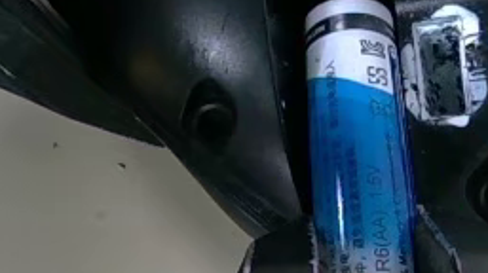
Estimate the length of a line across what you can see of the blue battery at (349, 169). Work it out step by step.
Physical size ~ 1.3 cm
Opposite edges: (311, 172), (409, 166)
Size in the image = sqrt((409 - 311)**2 + (172 - 166)**2) = 98 px
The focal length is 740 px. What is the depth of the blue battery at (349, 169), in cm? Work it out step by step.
Depth = focal length * physical size / size in the image = 740 * 1.3 / 98 = 9.8 cm
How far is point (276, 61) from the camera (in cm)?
10.8
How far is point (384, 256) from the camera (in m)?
0.092
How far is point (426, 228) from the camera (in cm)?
9.3
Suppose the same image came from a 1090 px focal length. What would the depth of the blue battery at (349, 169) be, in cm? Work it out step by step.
Depth = focal length * physical size / size in the image = 1090 * 1.3 / 98 = 14.5 cm
